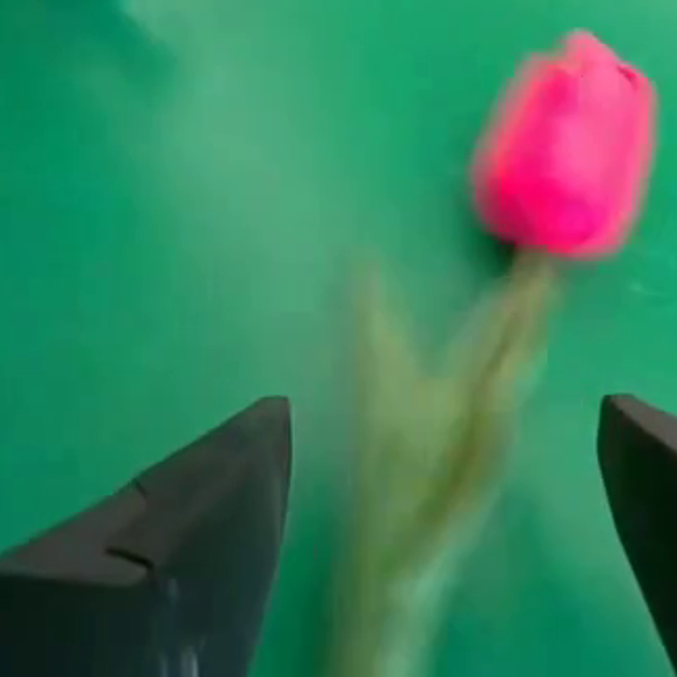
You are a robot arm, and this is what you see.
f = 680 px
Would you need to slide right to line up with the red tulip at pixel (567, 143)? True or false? true
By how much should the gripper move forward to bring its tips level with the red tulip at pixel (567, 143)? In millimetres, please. 45
